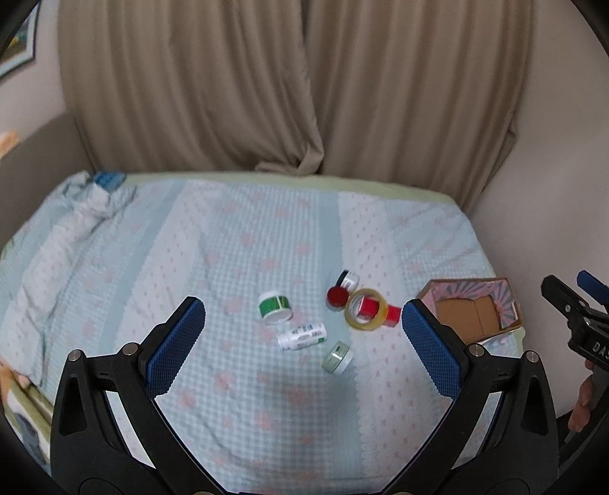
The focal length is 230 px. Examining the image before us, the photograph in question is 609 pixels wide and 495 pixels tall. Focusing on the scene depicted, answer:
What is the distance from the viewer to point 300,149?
865 mm

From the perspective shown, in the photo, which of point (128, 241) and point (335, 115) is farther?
point (335, 115)

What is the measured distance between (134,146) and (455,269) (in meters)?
1.41

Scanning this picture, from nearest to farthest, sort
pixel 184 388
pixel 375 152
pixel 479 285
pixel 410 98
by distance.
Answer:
pixel 184 388, pixel 479 285, pixel 410 98, pixel 375 152

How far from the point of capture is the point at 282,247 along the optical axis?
66.9 centimetres

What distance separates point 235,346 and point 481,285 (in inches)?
25.91

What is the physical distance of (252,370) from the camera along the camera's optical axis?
1.386 feet

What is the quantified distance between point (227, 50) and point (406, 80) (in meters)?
0.64

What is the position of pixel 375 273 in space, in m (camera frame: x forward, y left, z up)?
(0.626, -0.198, -0.112)

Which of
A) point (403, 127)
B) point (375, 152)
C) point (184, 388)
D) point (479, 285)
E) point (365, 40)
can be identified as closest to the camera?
point (184, 388)

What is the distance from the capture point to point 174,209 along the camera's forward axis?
2.418 ft

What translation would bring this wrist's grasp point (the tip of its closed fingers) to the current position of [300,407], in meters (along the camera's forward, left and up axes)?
(0.243, 0.008, -0.315)

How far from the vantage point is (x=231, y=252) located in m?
0.64

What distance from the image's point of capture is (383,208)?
2.671 ft

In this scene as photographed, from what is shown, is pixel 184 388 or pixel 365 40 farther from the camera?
pixel 365 40

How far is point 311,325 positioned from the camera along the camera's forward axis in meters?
0.47

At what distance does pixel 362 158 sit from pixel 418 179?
1.003 feet

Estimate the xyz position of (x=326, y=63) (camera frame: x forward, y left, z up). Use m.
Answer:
(0.655, -0.075, 0.597)

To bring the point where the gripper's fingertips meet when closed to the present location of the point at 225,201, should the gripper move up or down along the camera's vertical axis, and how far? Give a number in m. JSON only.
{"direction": "up", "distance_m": 0.149}

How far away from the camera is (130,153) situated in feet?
2.81

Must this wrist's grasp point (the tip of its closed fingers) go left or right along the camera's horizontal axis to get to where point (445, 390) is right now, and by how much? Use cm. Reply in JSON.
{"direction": "right", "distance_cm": 5.2}

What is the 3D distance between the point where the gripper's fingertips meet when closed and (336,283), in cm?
45.2

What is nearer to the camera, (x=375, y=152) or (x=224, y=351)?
(x=224, y=351)

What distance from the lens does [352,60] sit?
623 mm

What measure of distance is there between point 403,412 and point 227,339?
429mm

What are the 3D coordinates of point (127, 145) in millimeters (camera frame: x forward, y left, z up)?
(823, 853, 424)

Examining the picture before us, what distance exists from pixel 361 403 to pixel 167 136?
3.658ft
